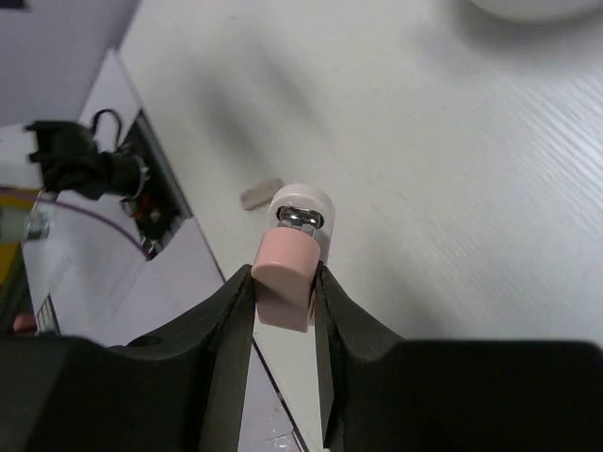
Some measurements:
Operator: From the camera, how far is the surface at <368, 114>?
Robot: I'd estimate 33.1cm.
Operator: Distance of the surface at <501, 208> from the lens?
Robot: Maybe 25.9cm.
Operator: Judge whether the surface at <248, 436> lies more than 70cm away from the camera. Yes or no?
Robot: no
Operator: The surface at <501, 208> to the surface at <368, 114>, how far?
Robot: 14.0cm
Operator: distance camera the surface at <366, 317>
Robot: 9.2cm from the camera.
